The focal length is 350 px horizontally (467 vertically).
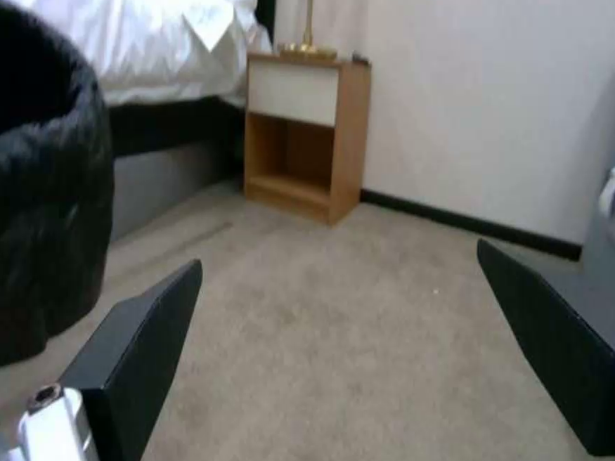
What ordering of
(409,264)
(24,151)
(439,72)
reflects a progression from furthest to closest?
(439,72) → (409,264) → (24,151)

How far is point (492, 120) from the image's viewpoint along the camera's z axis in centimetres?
124.4

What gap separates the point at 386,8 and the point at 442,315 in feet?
3.09

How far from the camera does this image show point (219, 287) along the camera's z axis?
34.70 inches

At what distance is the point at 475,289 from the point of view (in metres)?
0.98

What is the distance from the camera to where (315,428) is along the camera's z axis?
564mm

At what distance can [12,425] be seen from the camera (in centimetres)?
52.0

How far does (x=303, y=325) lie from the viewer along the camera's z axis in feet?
2.57

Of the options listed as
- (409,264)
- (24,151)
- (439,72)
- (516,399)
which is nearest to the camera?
(24,151)

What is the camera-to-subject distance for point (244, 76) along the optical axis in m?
1.27

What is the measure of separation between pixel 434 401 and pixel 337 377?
6.99 inches

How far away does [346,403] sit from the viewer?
610 millimetres

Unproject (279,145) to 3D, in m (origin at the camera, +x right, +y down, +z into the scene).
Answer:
(-0.126, -0.287, 1.550)

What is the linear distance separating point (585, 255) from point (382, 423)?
3.052 feet

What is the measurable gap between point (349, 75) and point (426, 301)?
64.0cm

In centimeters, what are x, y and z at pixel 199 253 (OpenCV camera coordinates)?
(-31.6, 5.0, 101.8)

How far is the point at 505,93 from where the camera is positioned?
3.959 ft

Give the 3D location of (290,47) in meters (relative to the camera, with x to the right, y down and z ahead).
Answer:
(-0.061, -0.496, 1.238)

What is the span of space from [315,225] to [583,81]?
95.6cm

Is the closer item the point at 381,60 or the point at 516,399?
the point at 516,399

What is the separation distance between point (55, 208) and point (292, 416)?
41.4 centimetres

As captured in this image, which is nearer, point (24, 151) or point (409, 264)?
point (24, 151)

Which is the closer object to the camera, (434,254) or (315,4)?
(434,254)
